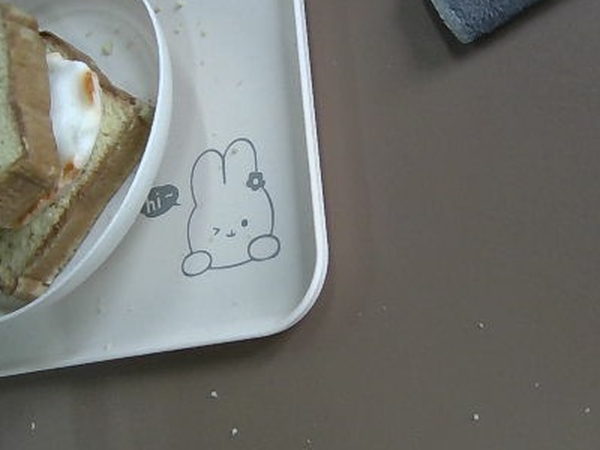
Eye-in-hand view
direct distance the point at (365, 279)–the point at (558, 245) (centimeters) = 8
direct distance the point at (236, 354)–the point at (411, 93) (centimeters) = 14
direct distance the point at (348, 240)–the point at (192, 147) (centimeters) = 11
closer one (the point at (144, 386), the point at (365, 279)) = point at (365, 279)
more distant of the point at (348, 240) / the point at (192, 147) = point at (192, 147)
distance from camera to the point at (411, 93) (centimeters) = 30
